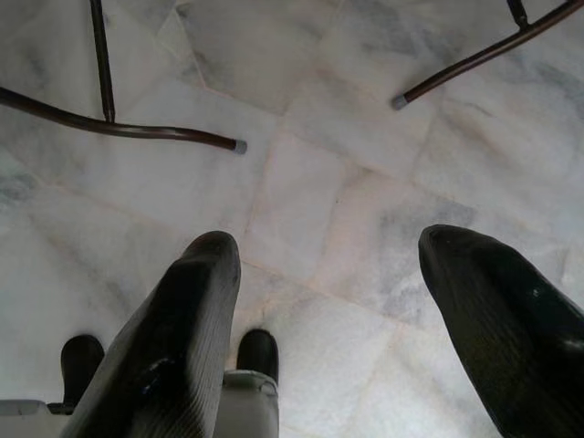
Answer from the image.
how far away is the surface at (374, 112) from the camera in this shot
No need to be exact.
76 cm.

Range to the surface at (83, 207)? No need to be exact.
71 cm.

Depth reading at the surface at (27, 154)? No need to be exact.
74 cm.

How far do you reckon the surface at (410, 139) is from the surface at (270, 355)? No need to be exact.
50 cm.

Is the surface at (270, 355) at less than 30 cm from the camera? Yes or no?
No.

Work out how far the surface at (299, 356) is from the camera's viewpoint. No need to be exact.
65 cm.

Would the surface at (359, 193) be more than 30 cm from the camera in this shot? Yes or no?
Yes.

